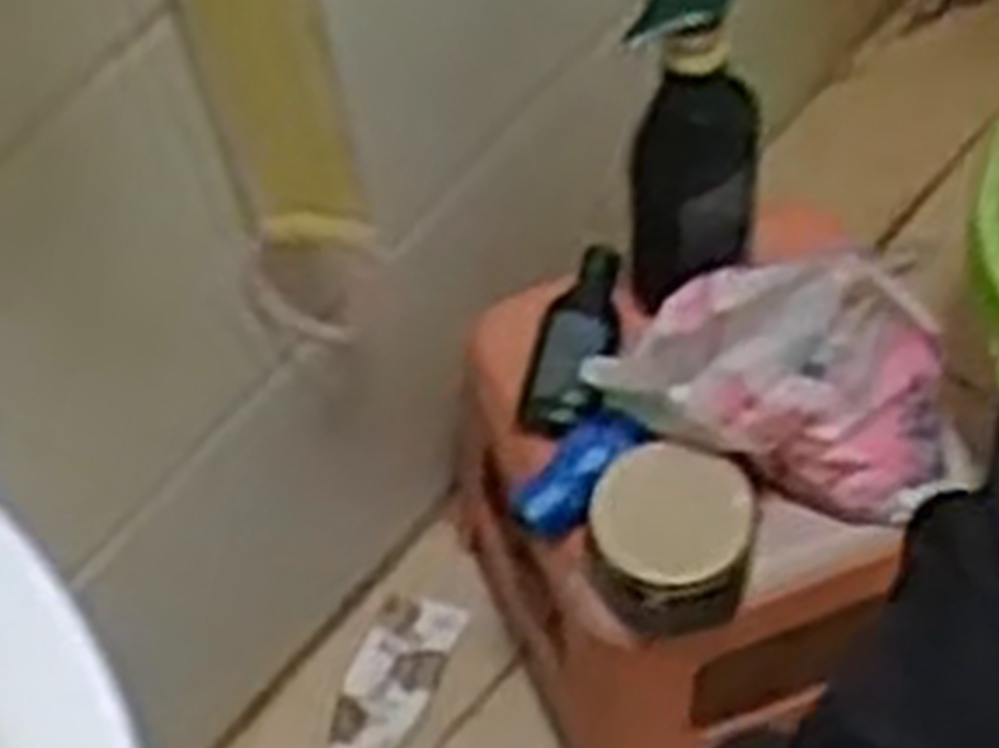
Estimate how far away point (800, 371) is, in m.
1.266
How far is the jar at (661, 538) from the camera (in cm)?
132.6
